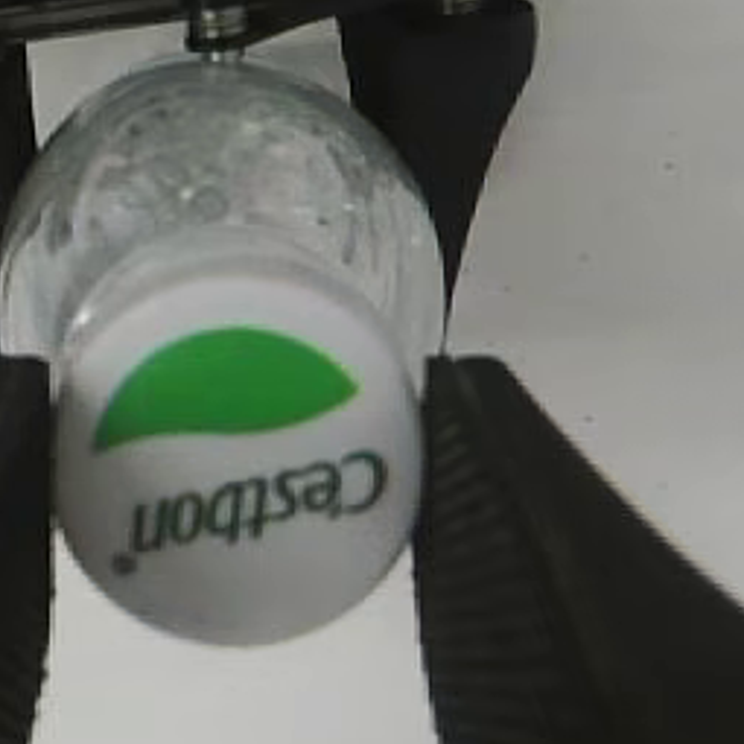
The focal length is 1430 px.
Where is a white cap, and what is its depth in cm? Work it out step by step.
Position in the image: (237, 459)
Edge pixels: (239, 264), (239, 643)
Span in pixels = 643 - 264 = 379 px
Actual span: about 2.9 cm
Depth = focal length * actual span / span in pixels = 1430 * 2.9 / 379 = 10.9 cm
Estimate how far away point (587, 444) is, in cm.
28.9
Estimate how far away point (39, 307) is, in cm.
16.0
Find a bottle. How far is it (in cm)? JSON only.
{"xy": [220, 252], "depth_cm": 11.5}
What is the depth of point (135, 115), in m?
0.17
